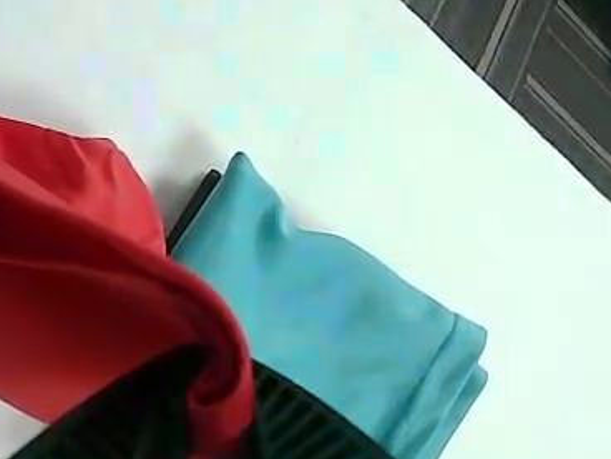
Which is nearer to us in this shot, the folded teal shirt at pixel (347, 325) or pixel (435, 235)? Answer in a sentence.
Between pixel (435, 235) and the folded teal shirt at pixel (347, 325), the nearer to the camera turns out to be the folded teal shirt at pixel (347, 325).
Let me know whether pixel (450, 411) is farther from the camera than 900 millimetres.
no
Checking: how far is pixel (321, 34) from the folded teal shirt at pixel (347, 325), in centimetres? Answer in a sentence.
A string stretched from pixel (321, 34) to the folded teal shirt at pixel (347, 325) would measure 16.7 centimetres.
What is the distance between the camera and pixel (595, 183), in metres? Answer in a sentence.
Seen from the camera, pixel (595, 183) lies at a depth of 1.603 metres.
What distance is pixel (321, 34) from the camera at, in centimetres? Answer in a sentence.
Seen from the camera, pixel (321, 34) lies at a depth of 42.3 centimetres.
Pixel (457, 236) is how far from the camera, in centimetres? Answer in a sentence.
Pixel (457, 236) lies at roughly 45.1 centimetres from the camera.
